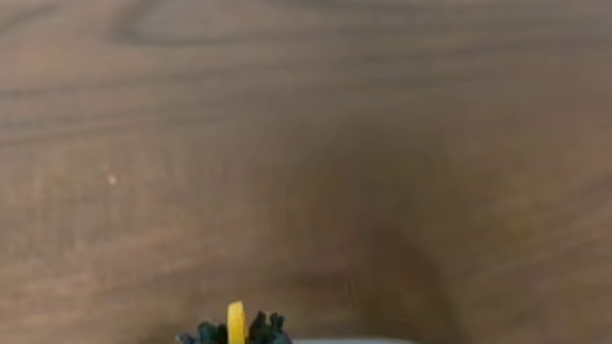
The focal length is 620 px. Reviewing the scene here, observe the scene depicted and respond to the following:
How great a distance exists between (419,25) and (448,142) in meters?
0.07

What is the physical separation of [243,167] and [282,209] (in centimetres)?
2.9

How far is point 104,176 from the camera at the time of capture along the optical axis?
30.1 centimetres

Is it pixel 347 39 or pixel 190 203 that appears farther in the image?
pixel 347 39

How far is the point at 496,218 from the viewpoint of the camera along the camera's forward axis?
293 millimetres

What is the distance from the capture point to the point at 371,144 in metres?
0.31

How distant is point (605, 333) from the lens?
0.893 feet

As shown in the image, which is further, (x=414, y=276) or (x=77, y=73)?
(x=77, y=73)

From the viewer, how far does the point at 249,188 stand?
11.76 inches

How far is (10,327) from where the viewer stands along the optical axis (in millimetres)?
268

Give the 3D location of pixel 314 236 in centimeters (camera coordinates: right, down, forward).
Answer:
(0.3, 2.9, 28.8)

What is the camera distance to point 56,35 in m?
0.34

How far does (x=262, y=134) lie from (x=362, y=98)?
0.05 metres

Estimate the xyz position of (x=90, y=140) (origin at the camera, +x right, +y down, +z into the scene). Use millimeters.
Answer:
(-111, -16, 309)

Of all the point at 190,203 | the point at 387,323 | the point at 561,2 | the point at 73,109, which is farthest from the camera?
the point at 561,2

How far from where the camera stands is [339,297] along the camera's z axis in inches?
10.89

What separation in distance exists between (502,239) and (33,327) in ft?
0.70

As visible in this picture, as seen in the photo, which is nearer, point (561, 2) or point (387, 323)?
point (387, 323)

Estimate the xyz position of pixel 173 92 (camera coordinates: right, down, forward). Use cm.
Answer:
(-7.1, -4.2, 32.2)

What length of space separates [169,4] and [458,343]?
9.12 inches

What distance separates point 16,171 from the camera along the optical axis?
0.990 feet

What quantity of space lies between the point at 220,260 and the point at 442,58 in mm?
155

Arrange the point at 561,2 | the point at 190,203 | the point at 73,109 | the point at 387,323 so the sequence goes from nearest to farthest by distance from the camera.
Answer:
the point at 387,323 < the point at 190,203 < the point at 73,109 < the point at 561,2
